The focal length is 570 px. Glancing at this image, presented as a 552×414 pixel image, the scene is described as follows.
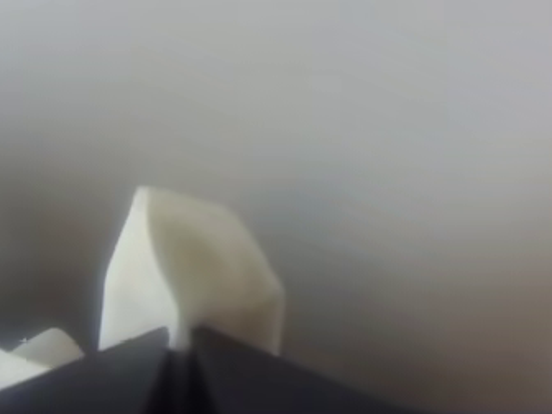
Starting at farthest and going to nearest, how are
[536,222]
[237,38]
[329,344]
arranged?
[329,344] → [536,222] → [237,38]

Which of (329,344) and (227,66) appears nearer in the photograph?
(227,66)

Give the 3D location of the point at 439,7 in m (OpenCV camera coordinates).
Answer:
(0.114, -0.133, 0.356)

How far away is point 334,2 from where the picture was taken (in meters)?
0.36

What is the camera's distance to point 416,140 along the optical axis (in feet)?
1.34

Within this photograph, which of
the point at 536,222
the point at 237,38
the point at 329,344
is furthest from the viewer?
the point at 329,344

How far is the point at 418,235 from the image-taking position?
0.45 meters

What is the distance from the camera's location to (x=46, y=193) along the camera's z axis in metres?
0.46

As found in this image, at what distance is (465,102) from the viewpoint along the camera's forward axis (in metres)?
0.39

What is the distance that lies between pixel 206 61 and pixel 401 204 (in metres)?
0.18

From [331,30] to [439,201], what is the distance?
0.515 feet

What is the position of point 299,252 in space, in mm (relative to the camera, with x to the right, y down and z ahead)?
(20, 37, 466)

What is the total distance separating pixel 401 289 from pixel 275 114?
18.9 centimetres

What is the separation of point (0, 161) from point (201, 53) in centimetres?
20.9

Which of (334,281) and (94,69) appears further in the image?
(334,281)

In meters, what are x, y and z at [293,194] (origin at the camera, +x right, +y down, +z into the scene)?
(0.013, -0.009, 0.439)

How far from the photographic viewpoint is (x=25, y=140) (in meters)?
0.44

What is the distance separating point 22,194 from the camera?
18.26 inches

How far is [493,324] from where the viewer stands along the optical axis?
488 millimetres

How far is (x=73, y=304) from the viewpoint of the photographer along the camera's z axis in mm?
521

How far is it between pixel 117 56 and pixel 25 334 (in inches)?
13.10

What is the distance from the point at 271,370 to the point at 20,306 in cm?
53.8

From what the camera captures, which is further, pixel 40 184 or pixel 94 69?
pixel 40 184
